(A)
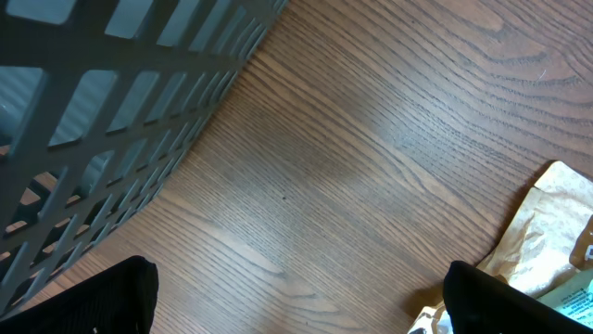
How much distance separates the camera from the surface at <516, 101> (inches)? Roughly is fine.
Around 9 inches.
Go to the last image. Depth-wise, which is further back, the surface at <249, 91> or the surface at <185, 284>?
Farther: the surface at <185, 284>
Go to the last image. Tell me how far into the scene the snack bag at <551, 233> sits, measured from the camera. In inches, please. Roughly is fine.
Roughly 9 inches from the viewpoint.
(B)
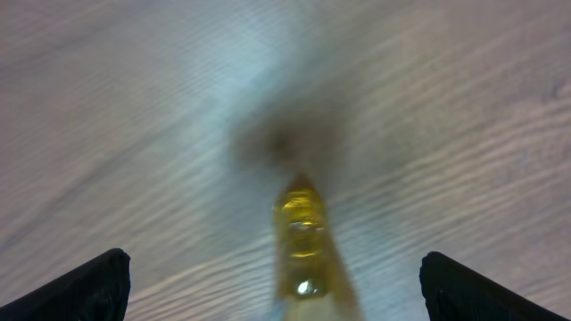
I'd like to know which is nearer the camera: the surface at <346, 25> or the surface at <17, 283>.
The surface at <346, 25> is the nearer one.
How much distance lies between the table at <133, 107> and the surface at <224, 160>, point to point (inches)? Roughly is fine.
Approximately 3 inches.
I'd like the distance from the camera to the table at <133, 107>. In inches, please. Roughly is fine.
9 inches, roughly.
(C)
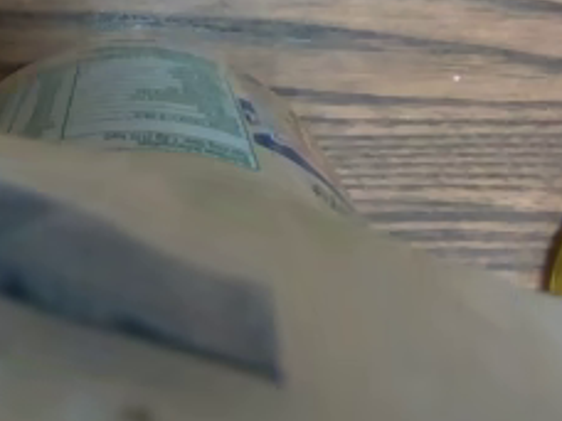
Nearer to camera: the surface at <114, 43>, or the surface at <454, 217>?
The surface at <114, 43> is nearer.
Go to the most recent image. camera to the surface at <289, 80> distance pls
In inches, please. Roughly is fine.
Estimated at 6 inches.
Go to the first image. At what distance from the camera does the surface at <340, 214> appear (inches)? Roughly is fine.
Roughly 11 inches from the viewpoint.
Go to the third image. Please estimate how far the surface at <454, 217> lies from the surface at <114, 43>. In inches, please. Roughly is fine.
About 3 inches.
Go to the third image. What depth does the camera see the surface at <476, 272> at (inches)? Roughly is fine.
About 6 inches from the camera.
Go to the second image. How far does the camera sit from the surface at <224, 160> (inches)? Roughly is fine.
9 inches from the camera.
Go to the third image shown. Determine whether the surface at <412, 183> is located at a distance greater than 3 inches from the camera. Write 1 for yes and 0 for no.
1
